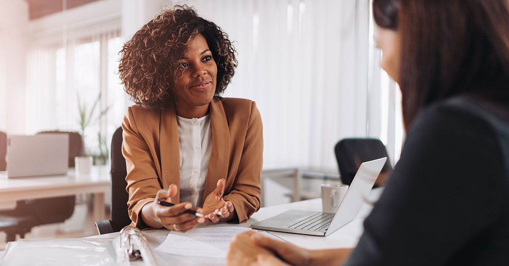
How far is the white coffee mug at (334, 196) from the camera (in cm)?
137.9
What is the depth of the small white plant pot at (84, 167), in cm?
264.6
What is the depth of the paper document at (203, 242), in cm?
92.1
